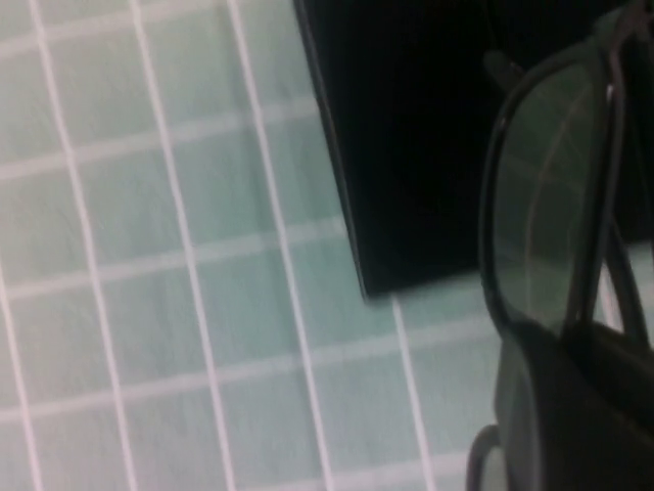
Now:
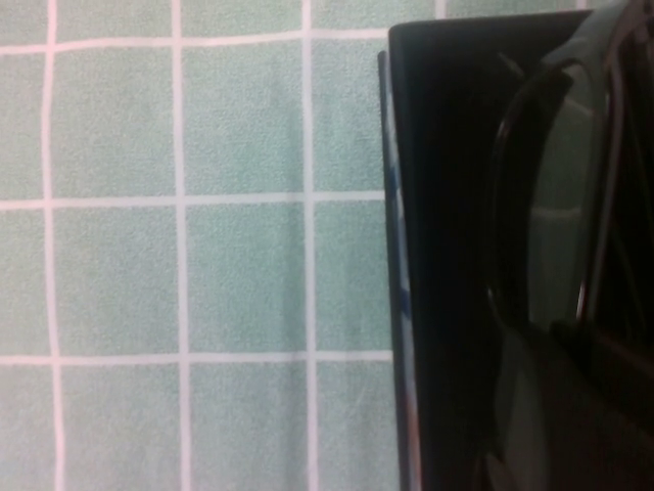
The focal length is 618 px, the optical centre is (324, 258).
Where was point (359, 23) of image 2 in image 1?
out of view
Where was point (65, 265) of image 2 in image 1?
[74, 121]
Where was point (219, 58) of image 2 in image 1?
out of view
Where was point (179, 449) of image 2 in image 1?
[186, 247]
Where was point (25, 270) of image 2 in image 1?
[43, 131]
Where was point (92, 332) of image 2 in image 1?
[103, 170]
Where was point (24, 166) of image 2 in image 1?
[30, 51]
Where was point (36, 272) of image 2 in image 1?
[52, 131]
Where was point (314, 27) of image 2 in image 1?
out of view
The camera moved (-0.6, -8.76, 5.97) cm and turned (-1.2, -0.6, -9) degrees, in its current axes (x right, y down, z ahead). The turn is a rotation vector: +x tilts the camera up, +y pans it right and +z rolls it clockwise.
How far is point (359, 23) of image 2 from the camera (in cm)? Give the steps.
Same point in image 1: out of view, so can't triangulate
Depth ≈ 22.3 cm
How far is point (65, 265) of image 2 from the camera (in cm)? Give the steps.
Same point in image 1: (74, 121)
Lens distortion: small
Without the rotation = (74, 121) rotated by (1.2, 0.6, 9) degrees = (106, 71)
Shift in y = 71 − 265 = -194 px
Pixels from centre = 71 − 258 = -187 px
Depth = (focal length × move down − pixels from centre × move ahead) ÷ shift = (618 × (-8.76) − (-187) × 5.97) ÷ (-194) = (-5413.68 − (-1116.39)) ÷ (-194) = -4297.29 ÷ (-194) = 22.2 cm
